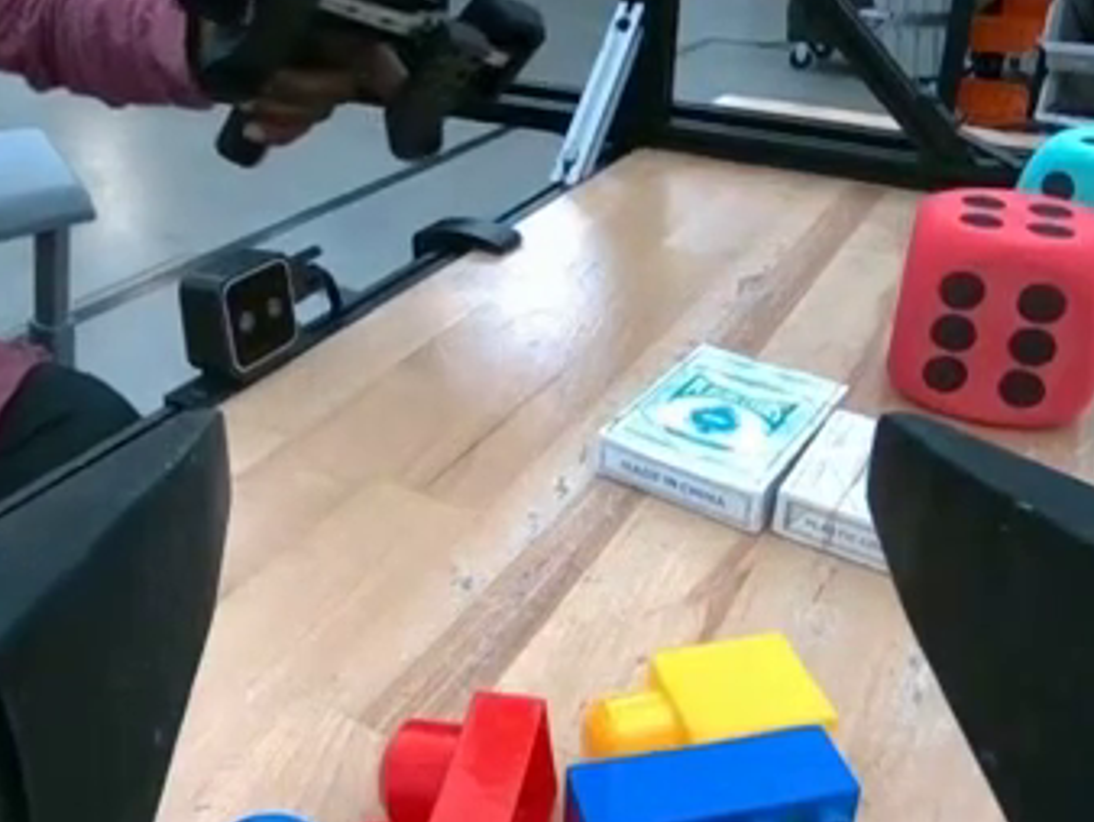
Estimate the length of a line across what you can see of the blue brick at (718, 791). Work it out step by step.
Physical span ≈ 6.2 cm
Opposite edges: (568, 791), (856, 791)
Apparent span = 856 - 568 = 288 px
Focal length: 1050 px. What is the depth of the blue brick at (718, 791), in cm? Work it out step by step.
Distance = focal length * physical span / apparent span = 1050 * 6.2 / 288 = 22.6 cm
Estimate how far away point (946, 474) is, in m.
0.09
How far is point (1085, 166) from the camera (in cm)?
49.2
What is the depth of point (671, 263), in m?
0.59
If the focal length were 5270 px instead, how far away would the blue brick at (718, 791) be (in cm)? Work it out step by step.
Distance = focal length * physical span / apparent span = 5270 * 6.2 / 288 = 113.5 cm
